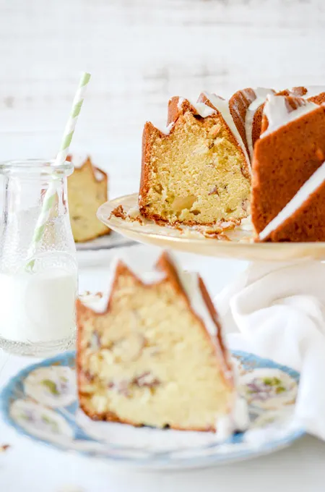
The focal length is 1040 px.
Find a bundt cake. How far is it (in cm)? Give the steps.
Position in the image: (156, 353)
Edges: (113, 269), (204, 430)
Size in pixels = sqrt((204 - 113)^2 + (430 - 269)^2) = 185 px
True size: about 9.7 cm
Distance from the camera = focal length * true size / size in pixels = 1040 * 9.7 / 185 = 54.5 cm
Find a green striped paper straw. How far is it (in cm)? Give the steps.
Position in the image: (59, 162)
Edges: (27, 266), (85, 72)
Size in pixels = sqrt((85 - 27)^2 + (266 - 72)^2) = 202 px
True size: about 13.4 cm
Distance from the camera = focal length * true size / size in pixels = 1040 * 13.4 / 202 = 69.0 cm
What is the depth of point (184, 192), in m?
0.886
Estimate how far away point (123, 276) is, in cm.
54.4
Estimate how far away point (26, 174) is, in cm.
68.5
